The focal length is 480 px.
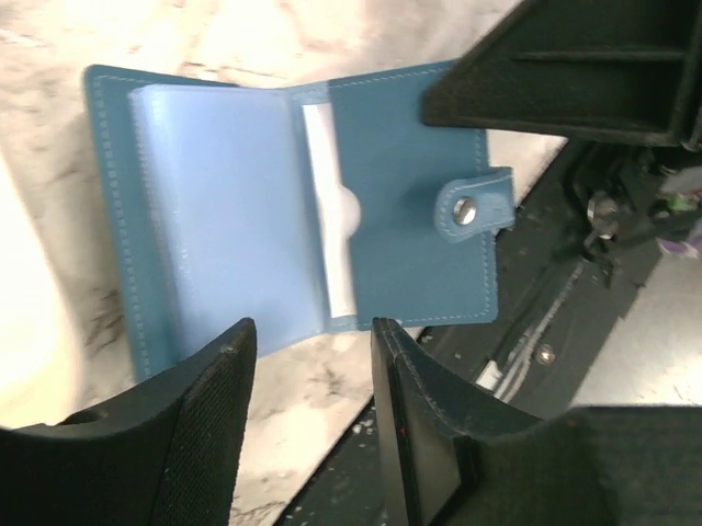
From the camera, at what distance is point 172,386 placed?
0.288 ft

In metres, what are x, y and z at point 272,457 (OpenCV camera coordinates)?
(-0.034, 0.084, 0.202)

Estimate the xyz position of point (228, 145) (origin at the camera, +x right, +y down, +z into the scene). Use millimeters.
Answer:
(-42, -40, 161)

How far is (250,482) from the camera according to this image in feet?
0.646

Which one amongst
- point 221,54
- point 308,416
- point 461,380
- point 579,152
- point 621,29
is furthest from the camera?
point 579,152

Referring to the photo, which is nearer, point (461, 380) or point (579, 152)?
point (461, 380)

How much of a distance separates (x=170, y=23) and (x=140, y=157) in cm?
6.2

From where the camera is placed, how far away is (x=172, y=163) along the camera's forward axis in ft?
0.481

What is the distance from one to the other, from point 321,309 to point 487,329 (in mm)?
114

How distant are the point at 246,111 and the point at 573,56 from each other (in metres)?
0.106

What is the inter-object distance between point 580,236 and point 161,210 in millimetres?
256

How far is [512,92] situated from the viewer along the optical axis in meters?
0.158

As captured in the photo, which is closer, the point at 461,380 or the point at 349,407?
the point at 461,380

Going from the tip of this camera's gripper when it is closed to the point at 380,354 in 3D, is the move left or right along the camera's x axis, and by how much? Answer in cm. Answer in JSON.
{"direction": "right", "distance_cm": 1.9}

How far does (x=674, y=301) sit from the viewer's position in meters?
0.366

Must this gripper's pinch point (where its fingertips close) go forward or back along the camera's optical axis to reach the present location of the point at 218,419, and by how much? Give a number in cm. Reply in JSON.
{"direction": "back", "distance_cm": 5.4}

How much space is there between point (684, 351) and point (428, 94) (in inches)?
13.45

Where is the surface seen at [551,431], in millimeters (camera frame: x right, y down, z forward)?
(15, 13, 36)

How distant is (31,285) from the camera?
6.02 inches

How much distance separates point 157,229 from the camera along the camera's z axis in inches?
5.78

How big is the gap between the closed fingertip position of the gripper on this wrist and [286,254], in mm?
42

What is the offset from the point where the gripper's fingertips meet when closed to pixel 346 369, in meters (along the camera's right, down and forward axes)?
(0.009, 0.029, 0.071)

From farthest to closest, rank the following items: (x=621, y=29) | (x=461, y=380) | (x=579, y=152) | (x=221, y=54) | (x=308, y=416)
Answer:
(x=579, y=152), (x=308, y=416), (x=221, y=54), (x=621, y=29), (x=461, y=380)

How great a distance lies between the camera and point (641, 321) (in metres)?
0.344

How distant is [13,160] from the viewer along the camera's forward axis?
0.490ft

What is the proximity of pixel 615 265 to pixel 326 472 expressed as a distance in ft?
0.771

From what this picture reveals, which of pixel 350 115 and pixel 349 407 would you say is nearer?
pixel 350 115
